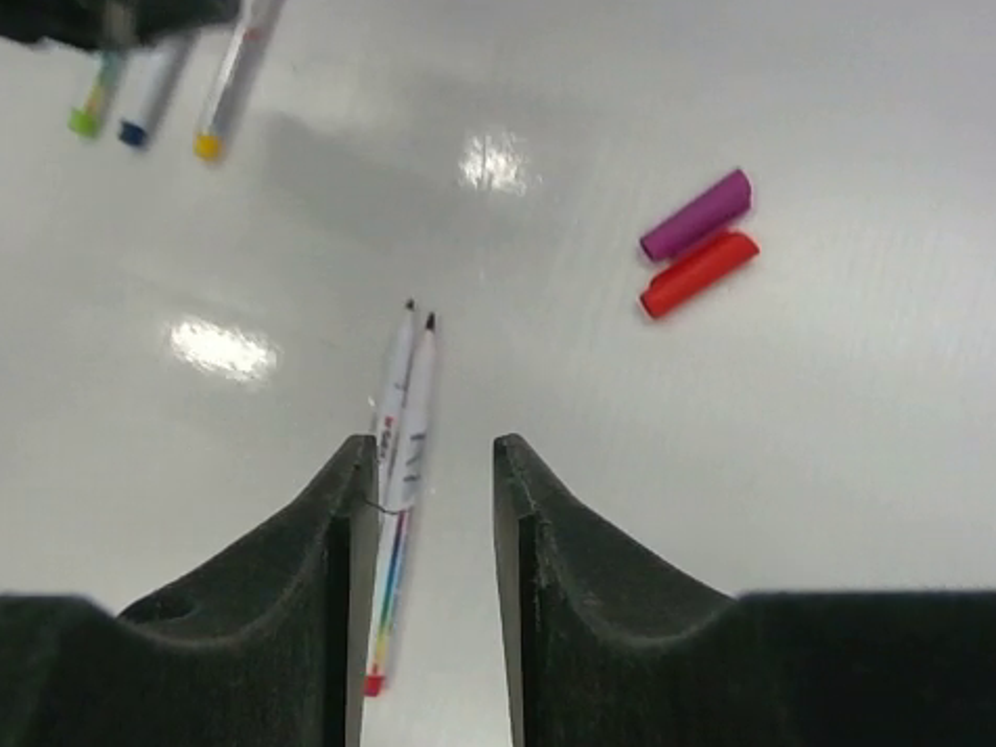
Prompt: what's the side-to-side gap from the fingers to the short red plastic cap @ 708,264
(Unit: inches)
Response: Around 3.6 in to the right.

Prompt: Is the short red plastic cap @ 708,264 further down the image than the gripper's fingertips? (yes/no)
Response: No.

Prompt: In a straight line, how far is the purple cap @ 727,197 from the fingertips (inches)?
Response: The gap is 7.1 in.

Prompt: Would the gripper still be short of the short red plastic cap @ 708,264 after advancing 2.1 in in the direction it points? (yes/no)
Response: yes

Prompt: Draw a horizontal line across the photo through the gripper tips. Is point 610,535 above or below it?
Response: In the photo, point 610,535 is below the gripper tips.

